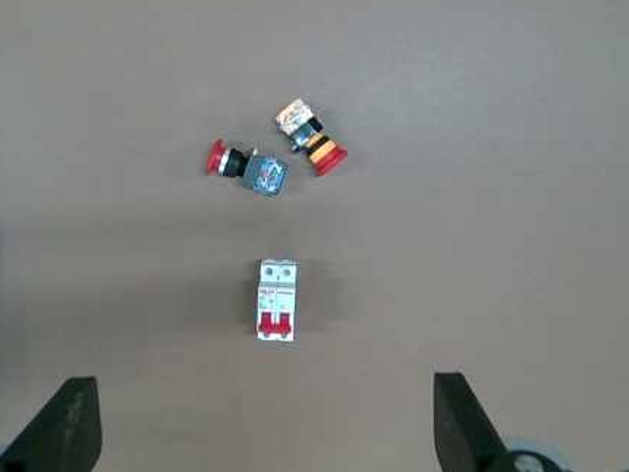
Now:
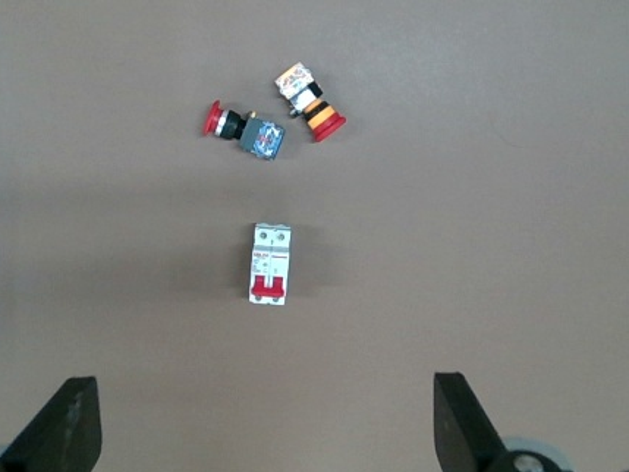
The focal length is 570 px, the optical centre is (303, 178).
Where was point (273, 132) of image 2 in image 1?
[275, 168]
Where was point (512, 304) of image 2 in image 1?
[525, 332]
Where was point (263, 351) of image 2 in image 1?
[274, 388]
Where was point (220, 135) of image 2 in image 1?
[223, 173]
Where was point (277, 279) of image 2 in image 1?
[284, 315]
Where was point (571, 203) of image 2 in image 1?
[580, 227]
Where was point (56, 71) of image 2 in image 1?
[62, 117]
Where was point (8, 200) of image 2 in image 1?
[18, 244]
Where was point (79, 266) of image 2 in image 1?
[89, 307]
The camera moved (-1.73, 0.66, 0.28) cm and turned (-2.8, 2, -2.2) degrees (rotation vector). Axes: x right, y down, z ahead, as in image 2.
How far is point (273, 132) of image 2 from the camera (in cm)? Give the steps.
Match in image 1: (275, 168)
Lens distortion: small
Corrected for the turn = (275, 168) rotated by (2.8, -2, 2.2) degrees = (256, 139)
Parallax in x = 256 - 273 = -17 px
Pixels from centre = 256 - 303 = -47 px
Depth = (focal length * move right - pixels from centre * move ahead) / parallax = (570 * (-1.73) - (-47) * 0.28) / (-17) = (-986.1 - (-13.16)) / (-17) = -972.94 / (-17) = 57.2 cm
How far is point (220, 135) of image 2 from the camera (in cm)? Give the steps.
Match in image 1: (223, 173)
Lens distortion: small
Corrected for the turn = (223, 173) rotated by (2.8, -2, 2.2) degrees = (203, 142)
Parallax in x = 203 - 220 = -17 px
Pixels from centre = 203 - 303 = -100 px
Depth = (focal length * move right - pixels from centre * move ahead) / parallax = (570 * (-1.73) - (-100) * 0.28) / (-17) = (-986.1 - (-28)) / (-17) = -958.1 / (-17) = 56.4 cm
